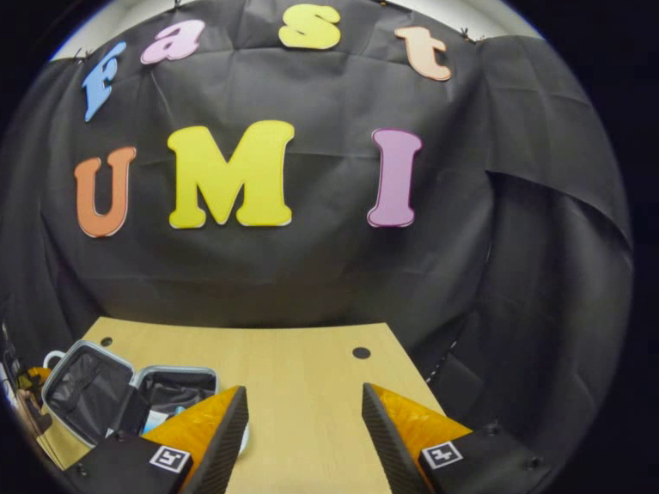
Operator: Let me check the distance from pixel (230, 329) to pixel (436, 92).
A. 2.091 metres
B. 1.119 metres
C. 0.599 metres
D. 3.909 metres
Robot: B.
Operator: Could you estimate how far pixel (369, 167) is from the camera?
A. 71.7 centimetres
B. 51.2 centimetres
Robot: A.
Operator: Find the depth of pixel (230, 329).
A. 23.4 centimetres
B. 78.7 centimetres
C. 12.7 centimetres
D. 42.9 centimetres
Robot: B.
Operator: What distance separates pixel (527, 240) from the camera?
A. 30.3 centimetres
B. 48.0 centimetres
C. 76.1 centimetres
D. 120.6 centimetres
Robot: C.
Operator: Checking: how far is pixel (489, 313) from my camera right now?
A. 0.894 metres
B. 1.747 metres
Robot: A.
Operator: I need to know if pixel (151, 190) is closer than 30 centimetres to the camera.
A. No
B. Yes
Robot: A.
